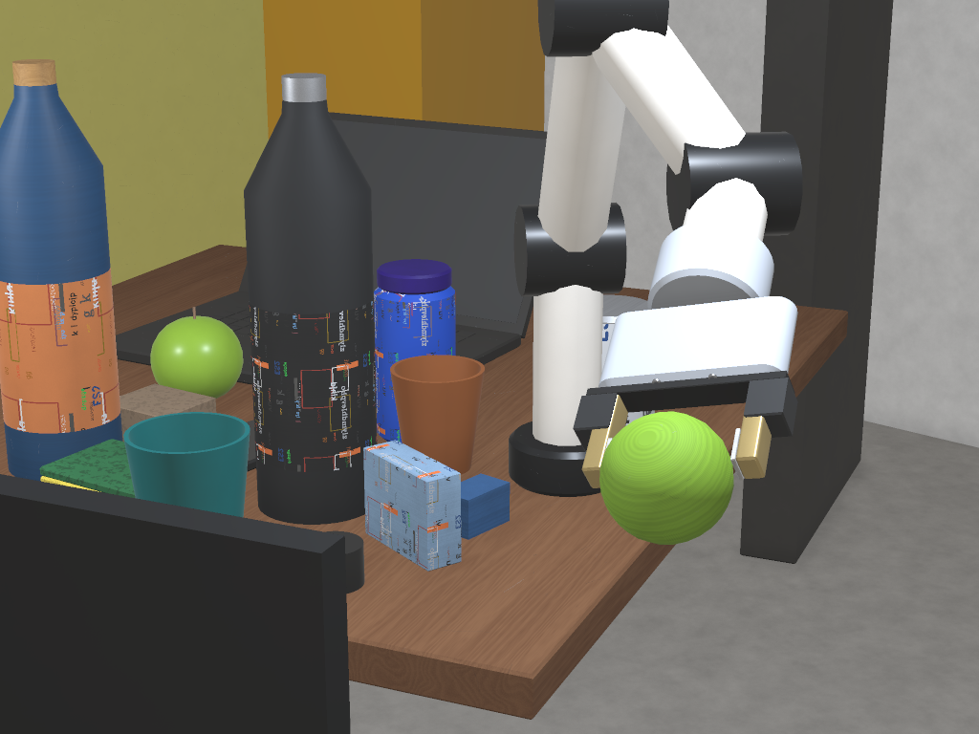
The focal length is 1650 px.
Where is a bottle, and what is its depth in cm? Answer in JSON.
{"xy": [310, 314], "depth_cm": 112.4}
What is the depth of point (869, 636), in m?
2.947
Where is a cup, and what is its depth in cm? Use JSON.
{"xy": [439, 406], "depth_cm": 123.1}
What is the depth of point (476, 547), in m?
1.132
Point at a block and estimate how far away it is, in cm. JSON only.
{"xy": [483, 505], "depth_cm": 114.9}
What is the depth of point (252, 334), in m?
1.154
